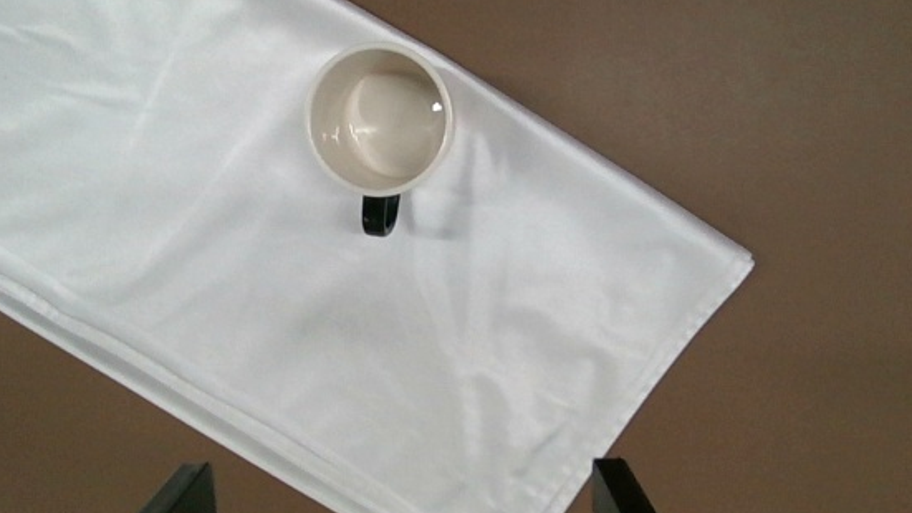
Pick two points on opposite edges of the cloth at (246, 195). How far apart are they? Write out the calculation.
True size ≈ 35.9 cm
Edges: (131, 389), (358, 8)
Size in pixels = sqrt((358 - 131)^2 + (389 - 8)^2) = 443 px
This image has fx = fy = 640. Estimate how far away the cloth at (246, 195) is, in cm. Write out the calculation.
Distance = focal length * true size / size in pixels = 640 * 35.9 / 443 = 51.9 cm
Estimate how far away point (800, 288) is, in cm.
47.2
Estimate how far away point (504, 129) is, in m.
0.471
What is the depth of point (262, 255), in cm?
50.5
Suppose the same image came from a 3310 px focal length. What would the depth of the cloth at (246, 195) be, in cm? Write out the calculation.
Distance = focal length * true size / size in pixels = 3310 * 35.9 / 443 = 268.2 cm
